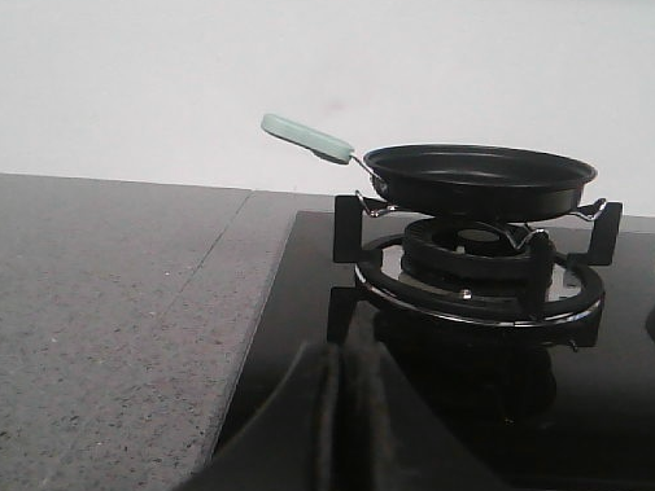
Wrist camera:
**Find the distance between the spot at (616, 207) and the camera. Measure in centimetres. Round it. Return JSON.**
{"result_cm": 47}

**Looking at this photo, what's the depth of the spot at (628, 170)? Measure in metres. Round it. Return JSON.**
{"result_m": 0.71}

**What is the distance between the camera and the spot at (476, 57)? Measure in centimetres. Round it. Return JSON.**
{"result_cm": 68}

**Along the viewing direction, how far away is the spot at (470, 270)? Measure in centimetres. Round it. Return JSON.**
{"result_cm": 42}

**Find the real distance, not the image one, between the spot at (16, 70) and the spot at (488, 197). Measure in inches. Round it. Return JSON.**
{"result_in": 22}

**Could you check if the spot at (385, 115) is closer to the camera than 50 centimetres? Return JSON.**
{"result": false}

